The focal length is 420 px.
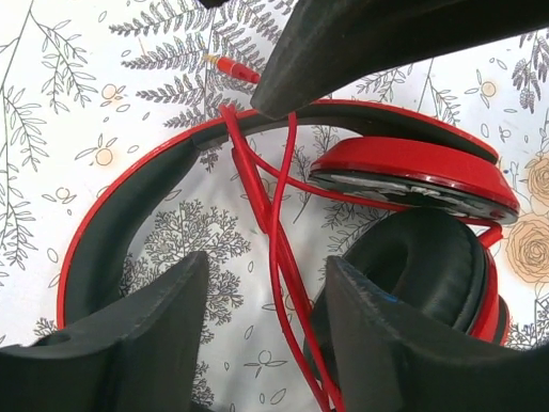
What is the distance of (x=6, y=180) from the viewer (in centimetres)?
19.9

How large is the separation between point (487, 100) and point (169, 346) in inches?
9.25

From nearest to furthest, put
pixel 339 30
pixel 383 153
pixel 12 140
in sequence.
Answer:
pixel 339 30, pixel 383 153, pixel 12 140

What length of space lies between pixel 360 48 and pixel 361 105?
74mm

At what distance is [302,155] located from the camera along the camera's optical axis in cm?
22.5

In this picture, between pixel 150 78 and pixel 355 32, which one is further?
pixel 150 78

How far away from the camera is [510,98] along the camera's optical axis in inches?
9.89

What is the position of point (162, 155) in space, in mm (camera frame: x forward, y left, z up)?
(164, 44, 20)

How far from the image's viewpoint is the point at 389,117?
0.166m

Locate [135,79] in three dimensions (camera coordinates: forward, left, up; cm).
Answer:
(21.5, 7.2, 6.5)

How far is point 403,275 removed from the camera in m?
0.151

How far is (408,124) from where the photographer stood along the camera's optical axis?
0.542ft

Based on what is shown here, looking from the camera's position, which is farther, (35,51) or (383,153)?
(35,51)

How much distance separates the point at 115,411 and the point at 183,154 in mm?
116

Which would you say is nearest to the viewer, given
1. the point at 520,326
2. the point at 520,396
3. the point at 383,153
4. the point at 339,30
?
the point at 520,396

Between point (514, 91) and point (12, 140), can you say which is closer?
point (12, 140)

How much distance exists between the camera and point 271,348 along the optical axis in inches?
8.30

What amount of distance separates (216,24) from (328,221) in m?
0.122

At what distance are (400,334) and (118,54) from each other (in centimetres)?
20.0

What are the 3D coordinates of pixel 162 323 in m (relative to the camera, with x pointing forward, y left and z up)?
(0.089, 0.024, -0.025)

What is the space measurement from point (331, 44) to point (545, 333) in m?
0.233

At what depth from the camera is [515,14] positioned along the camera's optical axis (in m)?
0.093

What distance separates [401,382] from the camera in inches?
2.51
